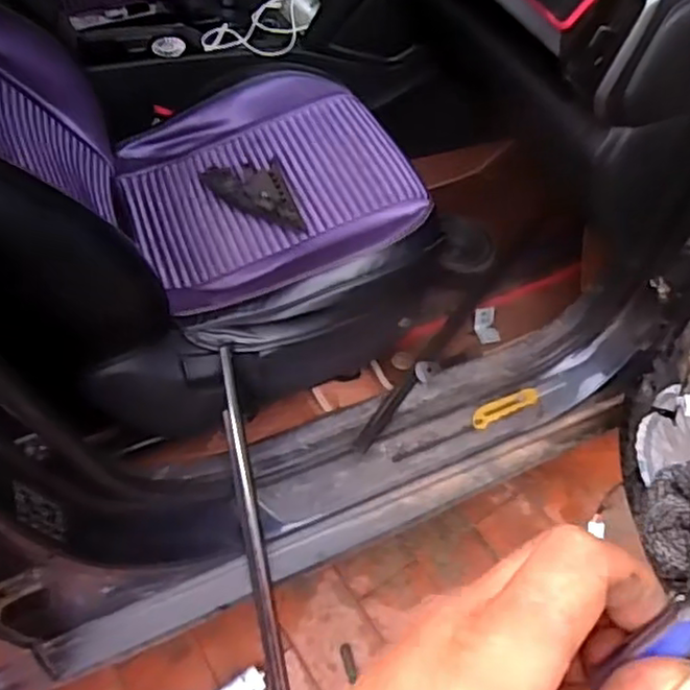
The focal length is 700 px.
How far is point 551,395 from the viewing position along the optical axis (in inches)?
47.79

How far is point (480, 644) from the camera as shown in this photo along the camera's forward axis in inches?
7.60

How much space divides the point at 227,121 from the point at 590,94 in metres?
0.66

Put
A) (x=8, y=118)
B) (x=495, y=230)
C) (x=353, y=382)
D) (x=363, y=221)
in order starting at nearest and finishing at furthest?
1. (x=8, y=118)
2. (x=363, y=221)
3. (x=353, y=382)
4. (x=495, y=230)

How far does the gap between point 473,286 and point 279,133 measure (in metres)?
0.46

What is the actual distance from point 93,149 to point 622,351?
0.94m

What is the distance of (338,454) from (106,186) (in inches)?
22.36

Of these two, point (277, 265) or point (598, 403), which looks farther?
point (598, 403)

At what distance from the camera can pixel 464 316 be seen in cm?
132.7

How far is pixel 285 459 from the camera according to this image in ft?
3.59

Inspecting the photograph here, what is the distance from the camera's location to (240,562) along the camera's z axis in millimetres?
1058

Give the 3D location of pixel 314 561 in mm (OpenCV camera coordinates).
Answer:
(-47, 337, 1107)

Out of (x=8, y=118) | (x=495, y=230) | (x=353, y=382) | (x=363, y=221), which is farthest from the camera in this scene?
(x=495, y=230)

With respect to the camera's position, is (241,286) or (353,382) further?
(353,382)

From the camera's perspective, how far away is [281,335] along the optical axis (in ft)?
3.35

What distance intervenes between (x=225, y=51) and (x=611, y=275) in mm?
767

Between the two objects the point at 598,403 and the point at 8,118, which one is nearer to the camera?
the point at 8,118

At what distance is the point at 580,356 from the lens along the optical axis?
119.5 cm

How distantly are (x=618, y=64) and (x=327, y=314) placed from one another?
0.50 meters

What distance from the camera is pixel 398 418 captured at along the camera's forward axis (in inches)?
46.11

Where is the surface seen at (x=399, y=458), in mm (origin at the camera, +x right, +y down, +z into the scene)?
(90, 188, 1167)

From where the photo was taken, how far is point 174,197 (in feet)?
3.76

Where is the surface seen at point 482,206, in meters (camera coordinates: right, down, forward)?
(0.290, -0.292, 1.463)
